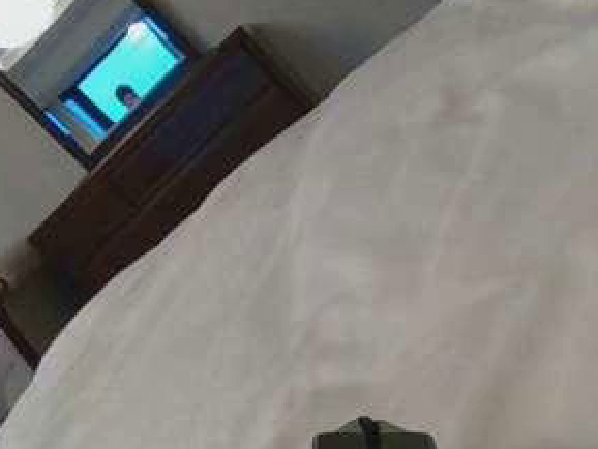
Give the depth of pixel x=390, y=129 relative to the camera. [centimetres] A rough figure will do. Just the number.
67
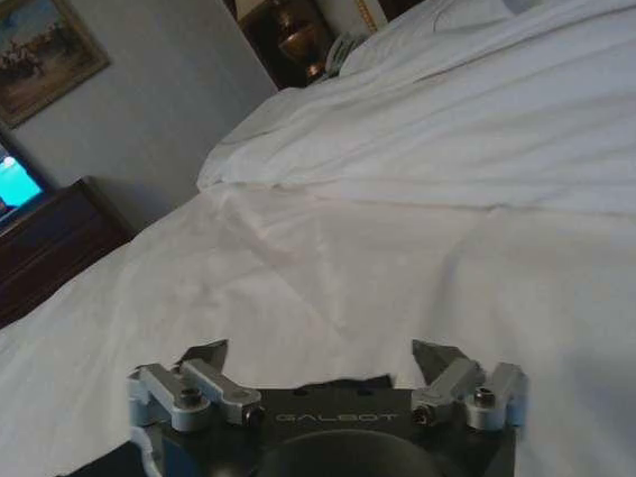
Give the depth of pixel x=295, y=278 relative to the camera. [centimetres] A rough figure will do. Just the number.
51
